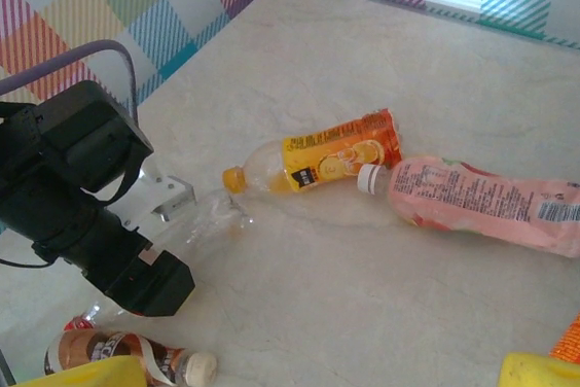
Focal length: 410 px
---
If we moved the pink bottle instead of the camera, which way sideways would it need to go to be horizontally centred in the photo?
left
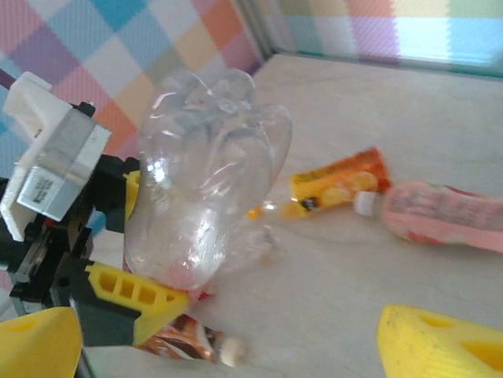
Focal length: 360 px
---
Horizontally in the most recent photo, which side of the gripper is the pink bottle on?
right
